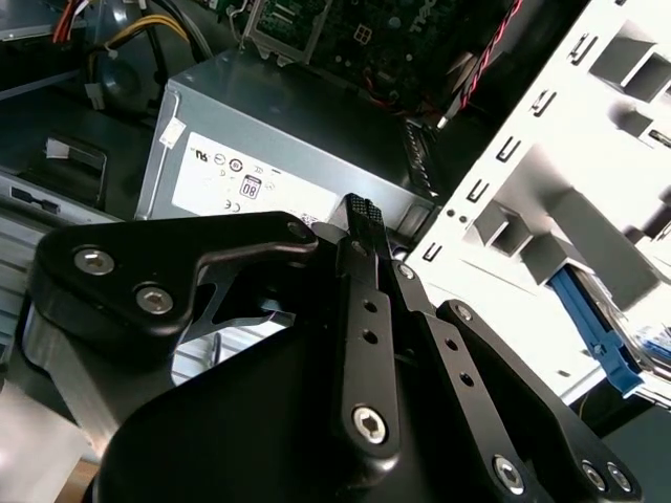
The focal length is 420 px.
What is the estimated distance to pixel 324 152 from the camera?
0.651 feet

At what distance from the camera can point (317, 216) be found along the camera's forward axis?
21.7 centimetres

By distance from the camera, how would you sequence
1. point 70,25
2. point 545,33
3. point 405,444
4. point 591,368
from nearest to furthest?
point 405,444, point 545,33, point 70,25, point 591,368

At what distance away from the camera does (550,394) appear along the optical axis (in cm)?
9.7

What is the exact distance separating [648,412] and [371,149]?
2065 millimetres

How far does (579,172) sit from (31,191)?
395mm

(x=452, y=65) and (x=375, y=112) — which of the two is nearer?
(x=452, y=65)

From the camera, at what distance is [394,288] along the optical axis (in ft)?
0.393

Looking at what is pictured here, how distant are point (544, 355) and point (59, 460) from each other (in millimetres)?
517

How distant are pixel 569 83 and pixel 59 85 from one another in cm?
35.4

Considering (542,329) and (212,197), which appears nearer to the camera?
(212,197)

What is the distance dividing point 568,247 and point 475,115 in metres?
0.248

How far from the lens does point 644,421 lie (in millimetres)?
1693

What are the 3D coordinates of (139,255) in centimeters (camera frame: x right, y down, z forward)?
(-3.7, 0.1, 7.9)

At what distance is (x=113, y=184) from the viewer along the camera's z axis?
0.836 feet

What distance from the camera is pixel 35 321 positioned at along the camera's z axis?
7.1cm

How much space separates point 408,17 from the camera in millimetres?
284

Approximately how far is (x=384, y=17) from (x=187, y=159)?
0.177 m

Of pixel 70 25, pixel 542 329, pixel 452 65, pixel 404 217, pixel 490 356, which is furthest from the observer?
pixel 542 329

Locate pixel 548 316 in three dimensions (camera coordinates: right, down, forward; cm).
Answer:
(23.5, 7.4, 45.1)

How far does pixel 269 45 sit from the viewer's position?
0.923 ft

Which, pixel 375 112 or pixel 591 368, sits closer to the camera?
pixel 375 112

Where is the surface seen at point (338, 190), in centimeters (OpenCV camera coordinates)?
(0.2, -3.0, 20.8)
